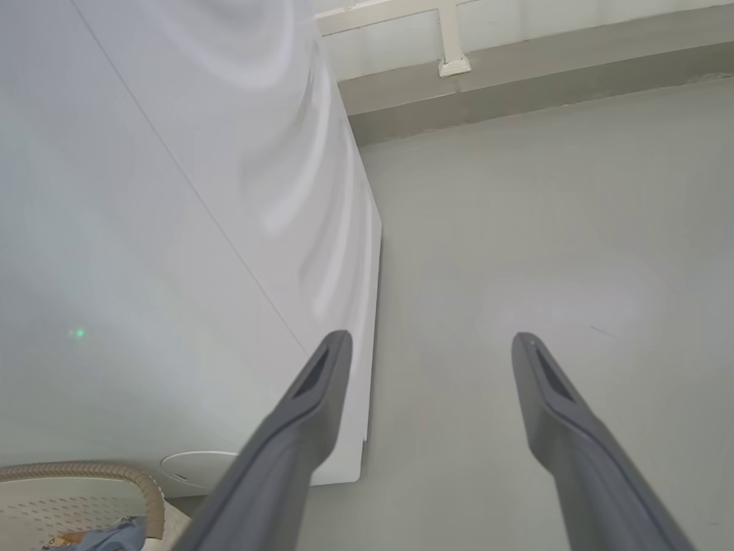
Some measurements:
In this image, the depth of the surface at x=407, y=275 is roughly 0.685 m.
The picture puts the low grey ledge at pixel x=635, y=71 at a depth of 0.856 m.
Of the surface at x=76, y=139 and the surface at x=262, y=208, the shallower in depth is the surface at x=76, y=139.
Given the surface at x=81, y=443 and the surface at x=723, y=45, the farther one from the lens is the surface at x=723, y=45.
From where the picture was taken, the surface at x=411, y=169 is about 0.924 m away.
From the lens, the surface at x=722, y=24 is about 0.859 m away.
